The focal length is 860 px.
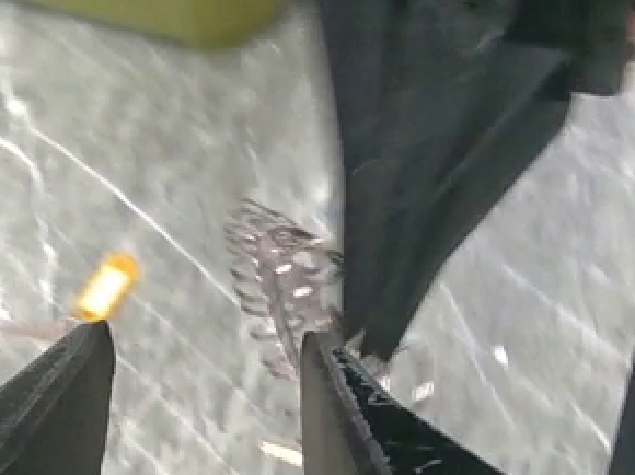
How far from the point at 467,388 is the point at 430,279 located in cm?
32.3

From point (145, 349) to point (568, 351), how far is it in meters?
0.251

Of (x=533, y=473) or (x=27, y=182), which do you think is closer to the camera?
(x=533, y=473)

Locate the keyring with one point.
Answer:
(281,276)

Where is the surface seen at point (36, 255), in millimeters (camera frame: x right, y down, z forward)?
(-181, 11, 537)

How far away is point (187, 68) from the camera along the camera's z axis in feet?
1.976

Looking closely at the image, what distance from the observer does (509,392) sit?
508mm

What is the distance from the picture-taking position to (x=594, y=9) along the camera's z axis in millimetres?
184

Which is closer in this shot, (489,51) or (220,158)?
(489,51)

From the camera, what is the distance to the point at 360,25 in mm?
165

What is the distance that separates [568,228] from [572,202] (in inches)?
0.77

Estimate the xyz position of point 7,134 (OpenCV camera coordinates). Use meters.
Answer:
(-0.214, -0.071, 0.575)

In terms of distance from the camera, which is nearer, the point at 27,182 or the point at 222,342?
the point at 222,342

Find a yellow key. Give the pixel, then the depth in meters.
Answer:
(106, 290), 0.527 meters

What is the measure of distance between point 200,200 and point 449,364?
0.189 metres

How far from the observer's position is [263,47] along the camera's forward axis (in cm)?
61.2

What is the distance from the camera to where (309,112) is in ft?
1.932

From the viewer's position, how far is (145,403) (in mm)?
498

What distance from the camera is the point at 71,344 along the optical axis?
5.17 inches
